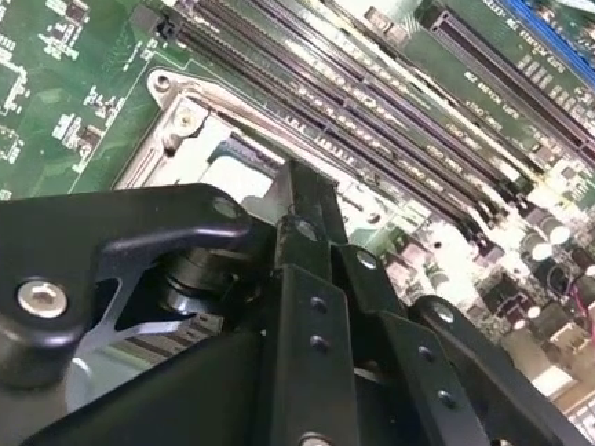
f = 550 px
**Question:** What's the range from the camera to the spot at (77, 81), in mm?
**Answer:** 175 mm

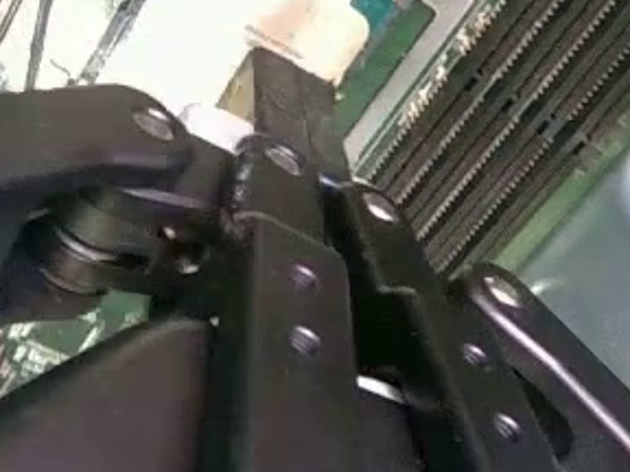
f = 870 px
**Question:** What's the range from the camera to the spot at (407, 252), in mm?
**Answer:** 122 mm

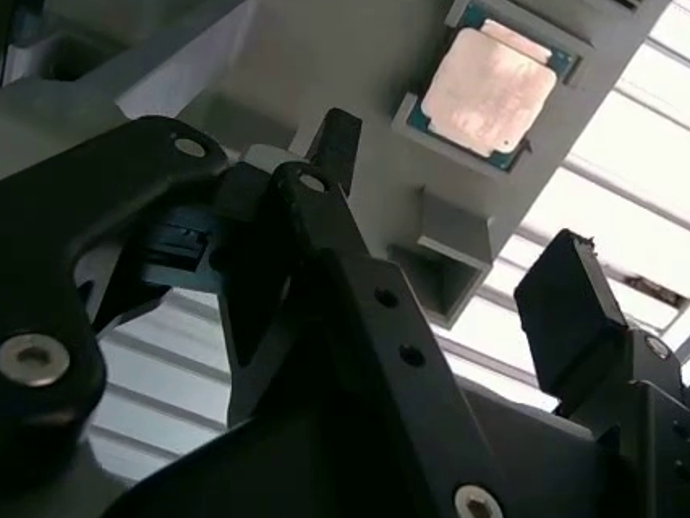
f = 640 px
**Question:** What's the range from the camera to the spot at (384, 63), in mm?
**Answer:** 254 mm

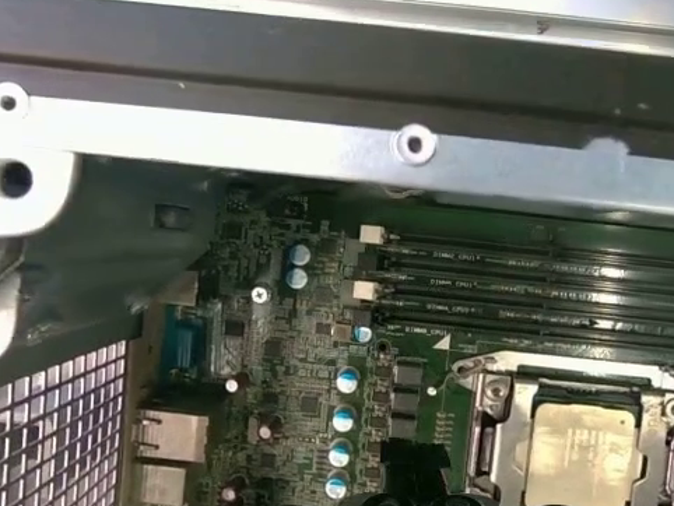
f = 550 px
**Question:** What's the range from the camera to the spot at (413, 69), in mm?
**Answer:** 66 mm

